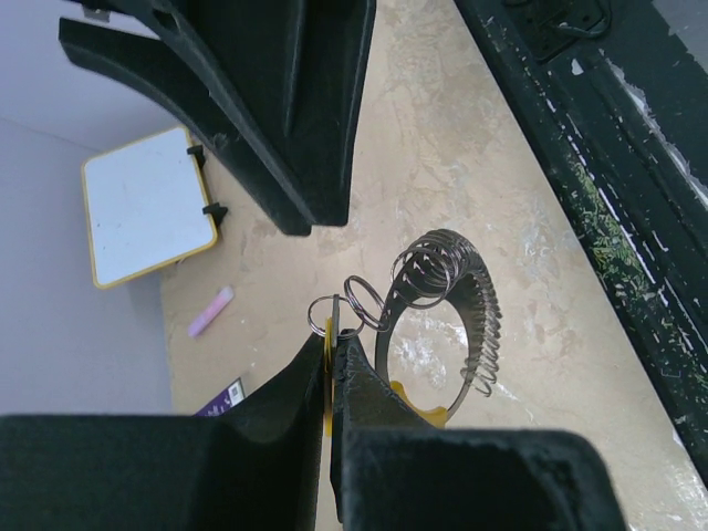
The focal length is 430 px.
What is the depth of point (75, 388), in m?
0.664
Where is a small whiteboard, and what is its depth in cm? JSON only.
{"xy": [146, 199], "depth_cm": 75.5}
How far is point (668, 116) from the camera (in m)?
0.367
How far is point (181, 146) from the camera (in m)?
0.802
